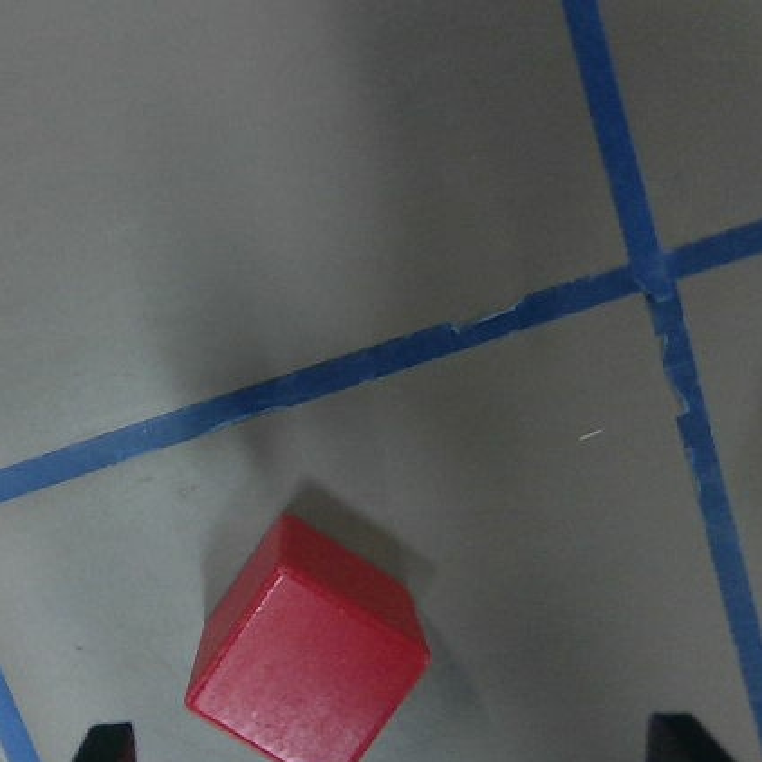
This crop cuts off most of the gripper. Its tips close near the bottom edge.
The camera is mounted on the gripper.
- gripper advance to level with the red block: 6 centimeters
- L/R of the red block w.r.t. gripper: Left
